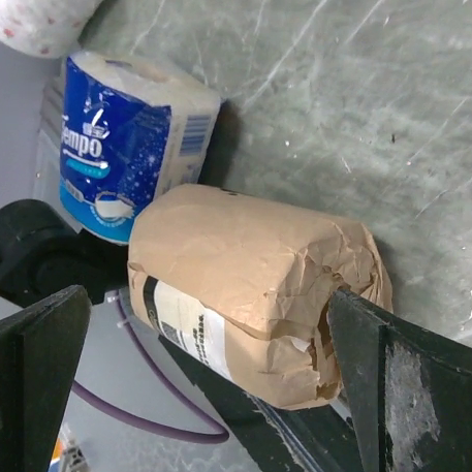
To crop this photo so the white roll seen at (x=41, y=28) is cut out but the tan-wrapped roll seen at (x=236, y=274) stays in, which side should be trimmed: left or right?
Left.
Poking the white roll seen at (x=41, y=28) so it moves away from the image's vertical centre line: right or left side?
Right.
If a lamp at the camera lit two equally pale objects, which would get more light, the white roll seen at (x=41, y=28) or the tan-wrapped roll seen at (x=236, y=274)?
The tan-wrapped roll.
